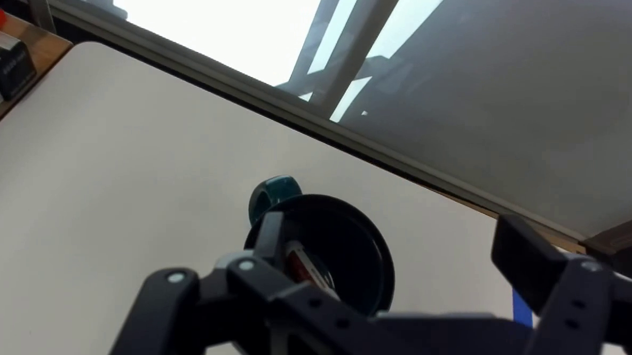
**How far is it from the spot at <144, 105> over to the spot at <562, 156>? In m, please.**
Close to 1.281m.

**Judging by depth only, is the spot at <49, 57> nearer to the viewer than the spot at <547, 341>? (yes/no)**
no

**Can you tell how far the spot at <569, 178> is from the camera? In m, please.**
Close to 1.311m.

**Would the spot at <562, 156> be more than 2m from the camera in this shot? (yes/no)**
no

